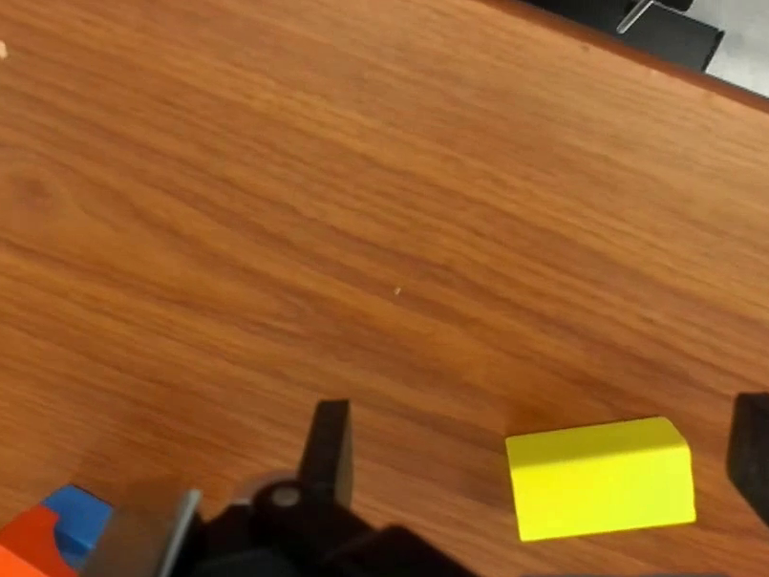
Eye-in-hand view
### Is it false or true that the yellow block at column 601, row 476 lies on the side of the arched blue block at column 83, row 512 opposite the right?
False

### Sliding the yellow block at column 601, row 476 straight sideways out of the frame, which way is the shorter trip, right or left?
Right

